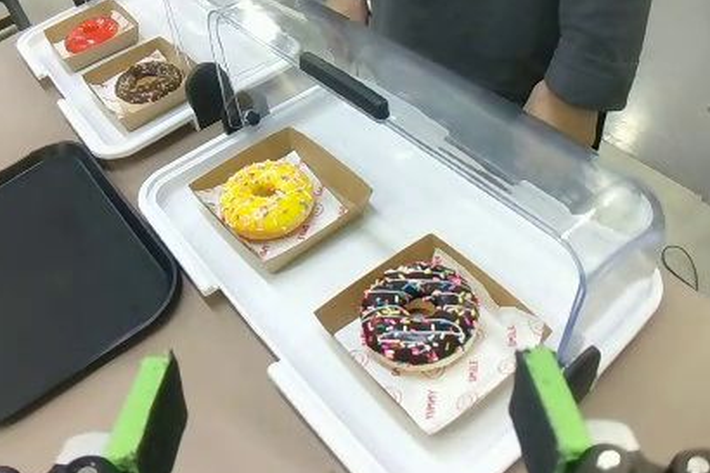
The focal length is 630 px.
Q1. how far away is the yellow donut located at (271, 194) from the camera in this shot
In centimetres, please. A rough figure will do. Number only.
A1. 60

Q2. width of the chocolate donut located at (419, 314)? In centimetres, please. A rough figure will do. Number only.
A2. 9

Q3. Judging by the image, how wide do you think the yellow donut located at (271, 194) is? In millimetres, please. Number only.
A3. 88

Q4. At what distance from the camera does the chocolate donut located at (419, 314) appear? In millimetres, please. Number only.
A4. 468

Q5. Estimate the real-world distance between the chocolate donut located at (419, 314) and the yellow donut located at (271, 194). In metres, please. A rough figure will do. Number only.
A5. 0.20

